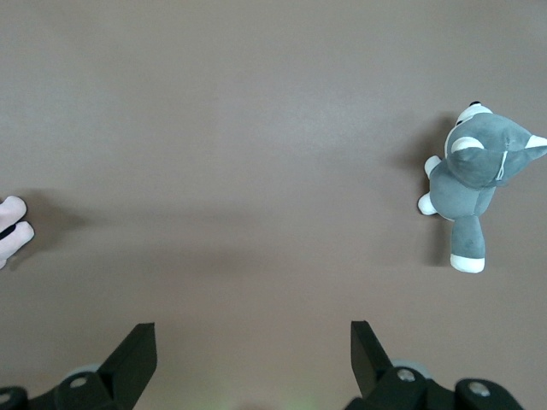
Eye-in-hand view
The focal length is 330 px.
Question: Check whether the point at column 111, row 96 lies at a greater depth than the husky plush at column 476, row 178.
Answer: Yes.

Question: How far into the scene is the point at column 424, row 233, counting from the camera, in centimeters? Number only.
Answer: 64.2

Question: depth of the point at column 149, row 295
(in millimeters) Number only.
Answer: 660

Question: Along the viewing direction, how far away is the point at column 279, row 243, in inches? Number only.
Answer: 25.4

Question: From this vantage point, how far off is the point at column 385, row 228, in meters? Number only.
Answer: 0.640

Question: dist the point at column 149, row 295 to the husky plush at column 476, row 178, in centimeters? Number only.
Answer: 62.1

